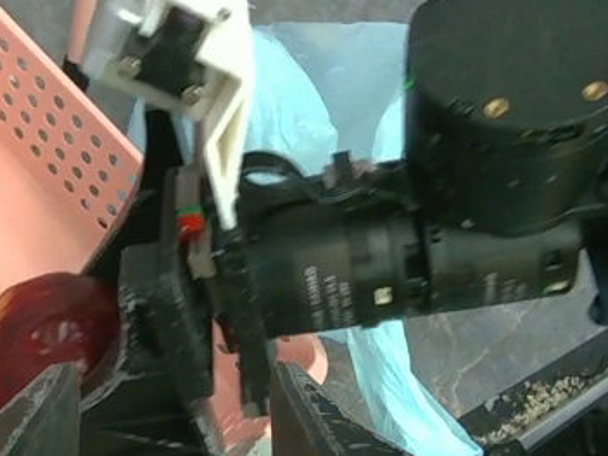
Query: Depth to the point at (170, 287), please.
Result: 20.4 centimeters
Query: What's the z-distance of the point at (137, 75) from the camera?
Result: 20.3 centimeters
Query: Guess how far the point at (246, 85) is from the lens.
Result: 21.0 centimeters
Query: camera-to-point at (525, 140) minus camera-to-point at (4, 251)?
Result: -22.7 centimeters
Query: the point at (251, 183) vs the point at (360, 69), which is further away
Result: The point at (360, 69)
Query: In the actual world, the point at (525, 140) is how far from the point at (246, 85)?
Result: 7.4 centimeters
